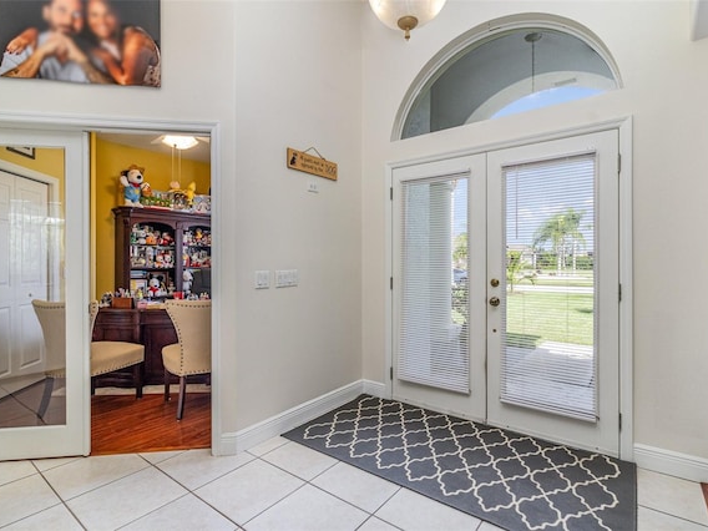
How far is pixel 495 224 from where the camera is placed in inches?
111

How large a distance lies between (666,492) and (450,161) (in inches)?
98.7

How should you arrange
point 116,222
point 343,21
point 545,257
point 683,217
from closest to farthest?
point 683,217
point 545,257
point 343,21
point 116,222

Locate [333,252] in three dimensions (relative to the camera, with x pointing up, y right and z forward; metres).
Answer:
(0.11, -0.18, 3.31)

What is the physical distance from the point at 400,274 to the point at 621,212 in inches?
66.1

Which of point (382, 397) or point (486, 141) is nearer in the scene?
point (486, 141)

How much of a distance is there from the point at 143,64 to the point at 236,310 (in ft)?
5.57

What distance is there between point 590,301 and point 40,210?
3691 millimetres

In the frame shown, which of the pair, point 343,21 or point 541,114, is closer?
point 541,114

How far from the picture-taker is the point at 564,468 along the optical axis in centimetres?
228

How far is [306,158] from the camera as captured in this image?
301cm

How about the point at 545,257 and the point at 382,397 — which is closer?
the point at 545,257

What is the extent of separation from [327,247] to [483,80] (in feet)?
6.13

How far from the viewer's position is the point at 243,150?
2587 millimetres

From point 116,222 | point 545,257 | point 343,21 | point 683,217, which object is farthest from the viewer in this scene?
point 116,222

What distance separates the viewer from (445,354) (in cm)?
311

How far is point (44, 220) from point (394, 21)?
251 centimetres

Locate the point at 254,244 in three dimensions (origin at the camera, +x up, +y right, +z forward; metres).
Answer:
(0.14, -0.70, 2.66)

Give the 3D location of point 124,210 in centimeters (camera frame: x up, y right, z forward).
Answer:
(65, -268, 443)

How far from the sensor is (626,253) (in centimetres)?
233

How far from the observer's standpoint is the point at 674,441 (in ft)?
7.26

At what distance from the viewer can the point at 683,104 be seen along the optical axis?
2175 millimetres

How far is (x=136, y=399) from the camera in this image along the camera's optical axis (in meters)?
3.65
